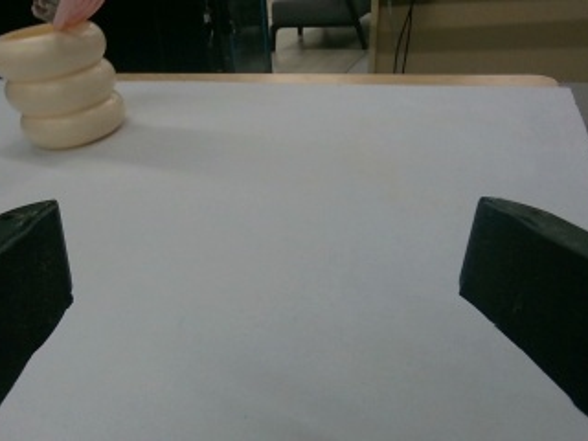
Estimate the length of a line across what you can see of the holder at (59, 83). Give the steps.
Physical span ≈ 9.9 cm
Edge pixels: (7, 99), (113, 70)
Span in the image = √((113 − 7)² + (99 − 70)²) = 110 px
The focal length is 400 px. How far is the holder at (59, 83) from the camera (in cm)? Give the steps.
Depth = focal length × physical span ÷ span in the image = 400 × 9.9 ÷ 110 = 36.0 cm
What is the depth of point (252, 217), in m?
0.246
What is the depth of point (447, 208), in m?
0.223
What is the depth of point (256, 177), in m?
0.287
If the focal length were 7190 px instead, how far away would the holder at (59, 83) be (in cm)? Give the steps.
Depth = focal length × physical span ÷ span in the image = 7190 × 9.9 ÷ 110 = 647.1 cm
